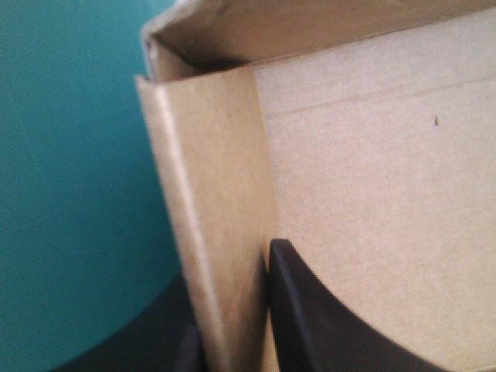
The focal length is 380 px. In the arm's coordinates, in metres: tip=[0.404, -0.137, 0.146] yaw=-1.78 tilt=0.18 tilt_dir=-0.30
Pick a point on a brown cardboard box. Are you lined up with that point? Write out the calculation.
Brown cardboard box: at (352, 149)
Going straight down, the gripper lands at: (250, 267)
Gap right in the image ≈ 0.044 m
Gap up in the image ≈ 0.031 m
Image right, in the arm's axes = (cos(yaw), sin(yaw)) = (cos(-1.78), sin(-1.78)) = (-0.208, -0.978)
Image up, in the arm's axes = (-sin(yaw), cos(yaw)) = (0.978, -0.208)
Move = gap right × image right + gap up × image up = 0.044 × (-0.208, -0.978) + 0.031 × (0.978, -0.208) = (0.021, -0.049) m
Target = tip + move = (0.404, -0.137) + (0.021, -0.049) = (0.425, -0.186) m
Distance to move = √(0.021² + (-0.049)²) = 0.053 m
Lined up (within 0.02 m)? 0.053 ≥ 0.02, so no
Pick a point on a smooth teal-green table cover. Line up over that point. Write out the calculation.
Smooth teal-green table cover: at (88, 256)
Going straight down, the gripper lands at: (250, 267)
Gap right in the image ≈ -0.077 m
Gap up in the image ≈ -0.022 m, ignoring height (the point only appears above the landing spot because of the viewpoint)
Image right, in the arm's axes = (cos(yaw), sin(yaw)) = (cos(-1.78), sin(-1.78)) = (-0.208, -0.978)
Image up, in the arm's axes = (-sin(yaw), cos(yaw)) = (0.978, -0.208)
Move = gap right × image right + gap up × image up = -0.077 × (-0.208, -0.978) + (-0.022) × (0.978, -0.208) = (-0.005, 0.080) m
Target = tip + move = (0.404, -0.137) + (-0.005, 0.080) = (0.399, -0.057) m
Distance to move = √((-0.005)² + 0.080²) = 0.080 m
Lined up already (within 0.02 m)? 0.080 ≥ 0.02, so no
